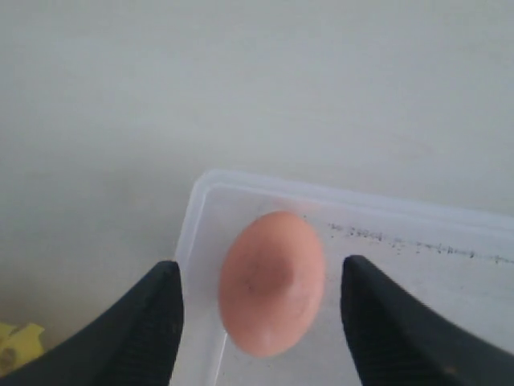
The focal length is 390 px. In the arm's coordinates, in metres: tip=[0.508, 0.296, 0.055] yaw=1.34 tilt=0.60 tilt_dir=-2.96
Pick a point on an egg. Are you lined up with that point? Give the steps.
Egg: at (273, 281)
Going straight down, the gripper lands at: (278, 282)
Error right in the picture: about -0.002 m
Error up in the picture: about 0.001 m
Picture right, in the arm's axes = (cos(yaw), sin(yaw)) = (cos(1.34), sin(1.34)) = (0.229, 0.973)
Picture up, in the arm's axes = (-sin(yaw), cos(yaw)) = (-0.973, 0.229)
Move = error right * picture right + error up * picture up = -0.002 * (0.229, 0.973) + 0.001 * (-0.973, 0.229) = (-0.001, -0.002) m
Target = tip + move = (0.508, 0.296) + (-0.001, -0.002) = (0.507, 0.294) m
Length of the move = sqrt((-0.001)^2 + (-0.002)^2) = 0.002 m
Lined up (within 0.02 m)? 0.002 < 0.02, so yes
